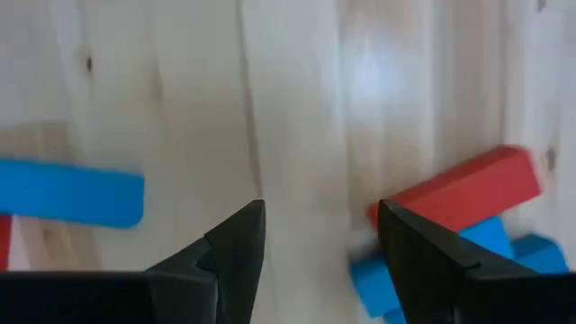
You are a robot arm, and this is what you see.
A person stands across from the camera looking straight at it. To that person, is the red block @ x=459, y=193 on the right or left side of the blue block @ x=67, y=193?

left

If a finger tracing straight across the picture must touch the blue block @ x=67, y=193 before the red block @ x=459, y=193, does it start from the right or left?

left

